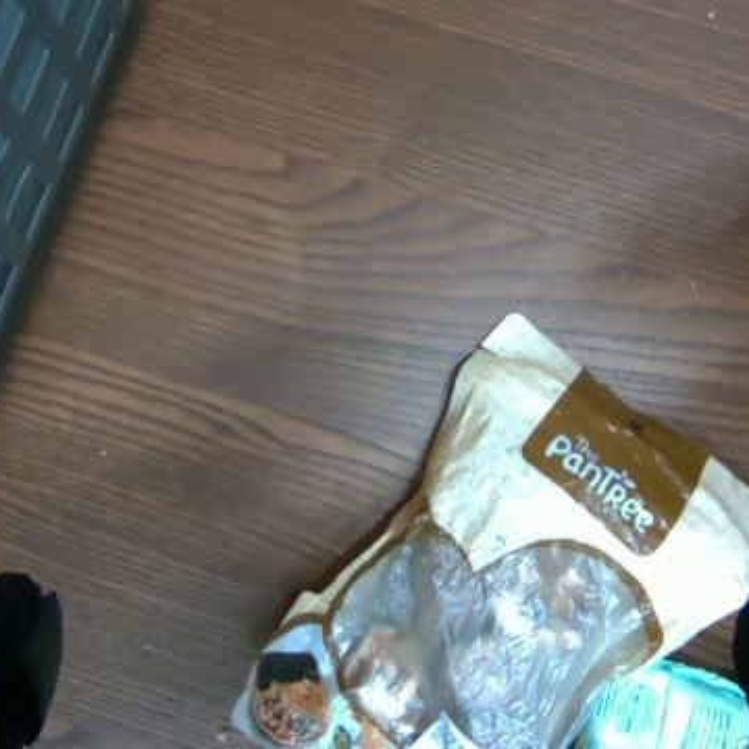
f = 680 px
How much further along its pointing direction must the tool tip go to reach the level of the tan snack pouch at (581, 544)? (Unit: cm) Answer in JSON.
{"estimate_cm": 15.3}
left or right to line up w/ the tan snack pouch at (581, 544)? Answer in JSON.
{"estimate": "right"}
